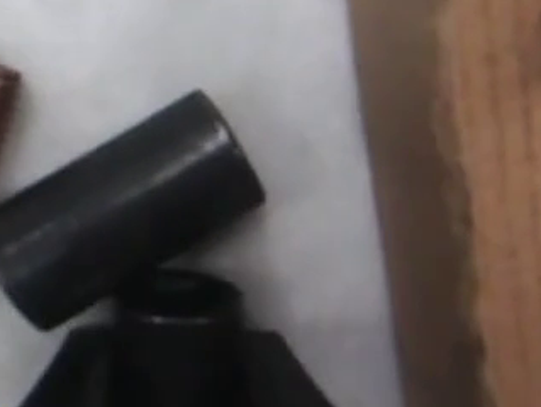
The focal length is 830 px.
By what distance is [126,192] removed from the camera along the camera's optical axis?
0.104 m

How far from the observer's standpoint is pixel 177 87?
0.117 metres

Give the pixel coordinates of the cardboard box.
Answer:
(435, 219)

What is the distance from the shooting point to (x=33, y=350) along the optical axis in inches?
4.84

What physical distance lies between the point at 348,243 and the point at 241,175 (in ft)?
0.097

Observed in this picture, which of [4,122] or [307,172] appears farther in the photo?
[307,172]

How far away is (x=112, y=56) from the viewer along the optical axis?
0.114 meters

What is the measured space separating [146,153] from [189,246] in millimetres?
14

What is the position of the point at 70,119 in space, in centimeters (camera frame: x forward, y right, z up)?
(11.5, -2.8, 1.2)

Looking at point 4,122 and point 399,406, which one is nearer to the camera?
point 4,122

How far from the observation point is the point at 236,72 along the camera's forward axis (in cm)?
11.8

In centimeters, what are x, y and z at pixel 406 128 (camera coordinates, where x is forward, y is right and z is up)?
(11.0, 1.7, 1.0)

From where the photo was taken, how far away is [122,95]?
0.379 feet

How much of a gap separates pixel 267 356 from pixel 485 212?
0.043m

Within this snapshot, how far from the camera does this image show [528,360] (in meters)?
0.135

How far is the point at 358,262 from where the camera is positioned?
130mm

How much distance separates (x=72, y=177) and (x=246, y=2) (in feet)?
0.115
